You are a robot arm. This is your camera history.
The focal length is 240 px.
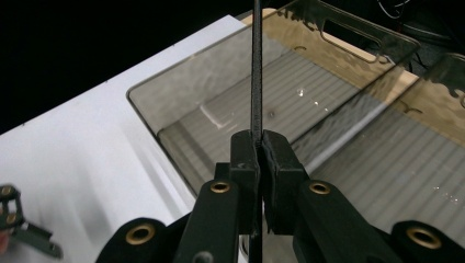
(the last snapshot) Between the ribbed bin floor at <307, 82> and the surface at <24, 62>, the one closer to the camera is the ribbed bin floor at <307, 82>.
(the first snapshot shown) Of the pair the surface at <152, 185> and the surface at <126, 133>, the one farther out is the surface at <126, 133>.
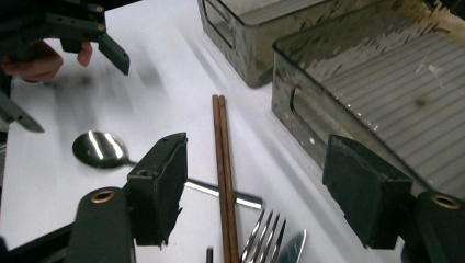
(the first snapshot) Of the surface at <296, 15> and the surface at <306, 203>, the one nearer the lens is the surface at <306, 203>.
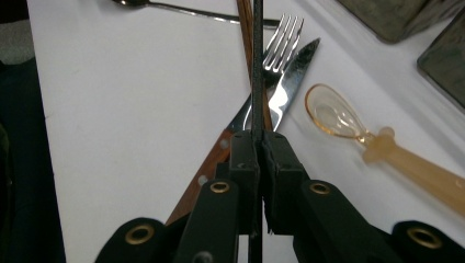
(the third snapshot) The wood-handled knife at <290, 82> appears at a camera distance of 0.17 m.
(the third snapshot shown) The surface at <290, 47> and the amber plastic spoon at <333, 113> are 0.07 m apart.
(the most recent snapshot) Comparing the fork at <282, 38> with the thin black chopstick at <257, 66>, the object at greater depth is the fork.
